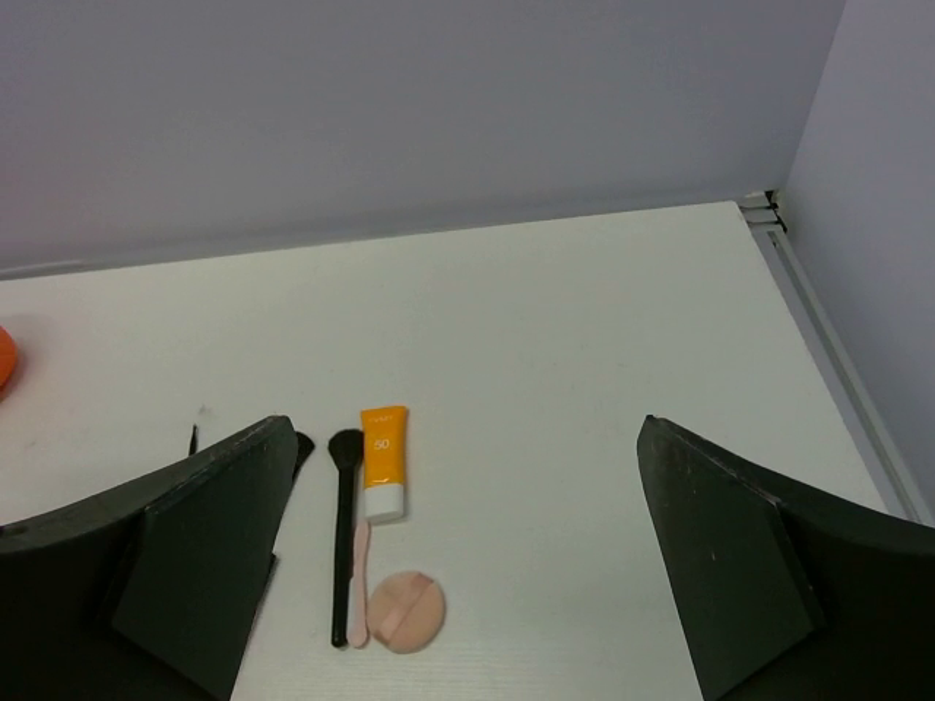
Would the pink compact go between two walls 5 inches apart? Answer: yes
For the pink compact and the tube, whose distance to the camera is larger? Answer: the tube
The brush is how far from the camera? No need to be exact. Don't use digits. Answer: nineteen inches
